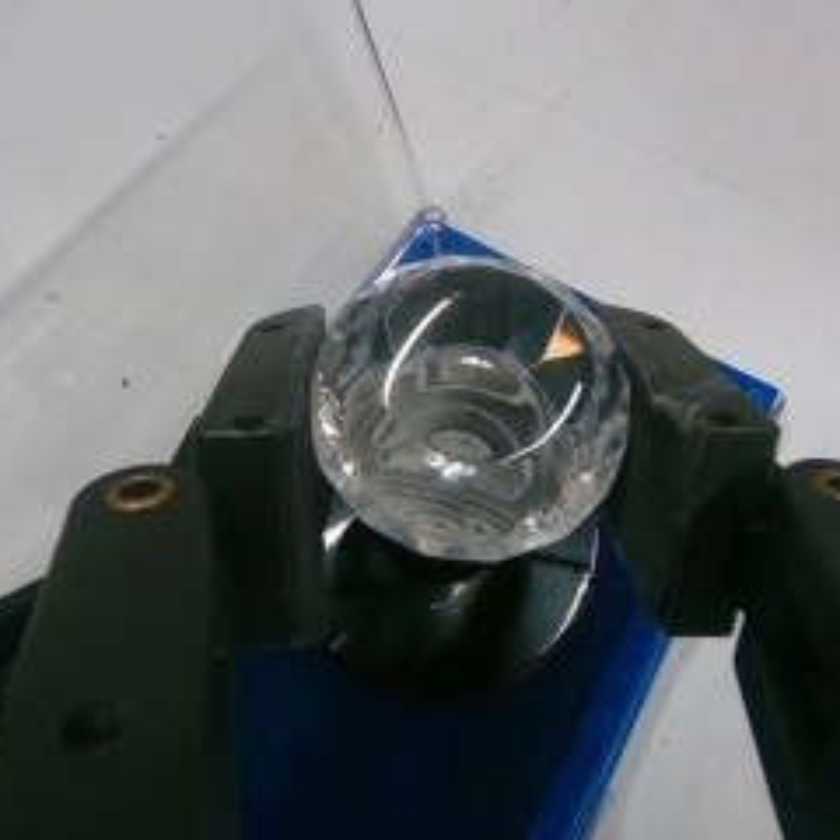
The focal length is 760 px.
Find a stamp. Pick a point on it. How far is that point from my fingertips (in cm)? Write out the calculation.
Where the fingertips would meet: pixel (451, 387), depth ≈ 10.8 cm
Stamp: pixel (470, 407), depth ≈ 8.4 cm
Ahead = object depth - fingertip depth = 8.4 - 10.8 = -2.4 cm
Right of the fingertips ≈ 0.1 cm
Down from the fingertips ≈ 0.3 cm
Total distance = sqrt(ahead^2 + right^2 + down^2) = sqrt((-2.4)^2 + 0.1^2 + 0.3^2) = 2.4 cm
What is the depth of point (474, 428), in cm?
8.4
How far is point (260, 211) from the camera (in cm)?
18.6
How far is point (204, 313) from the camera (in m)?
0.172
